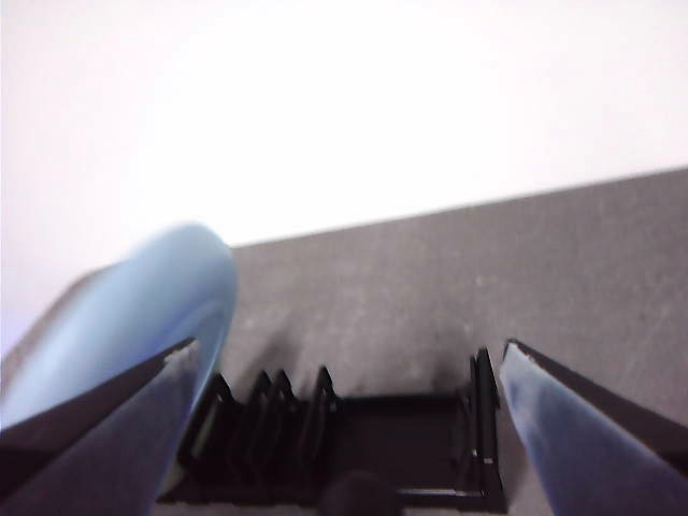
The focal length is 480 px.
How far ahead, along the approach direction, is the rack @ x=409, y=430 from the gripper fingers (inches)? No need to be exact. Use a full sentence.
The approach depth from the fingertips to the rack @ x=409, y=430 is about 12 in.

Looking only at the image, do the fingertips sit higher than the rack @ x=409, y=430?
Yes.

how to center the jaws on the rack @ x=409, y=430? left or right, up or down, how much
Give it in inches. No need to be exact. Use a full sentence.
To line the gripper up with the rack @ x=409, y=430, it should move 2 in right and 11 in down.

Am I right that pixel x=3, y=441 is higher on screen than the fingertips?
No.

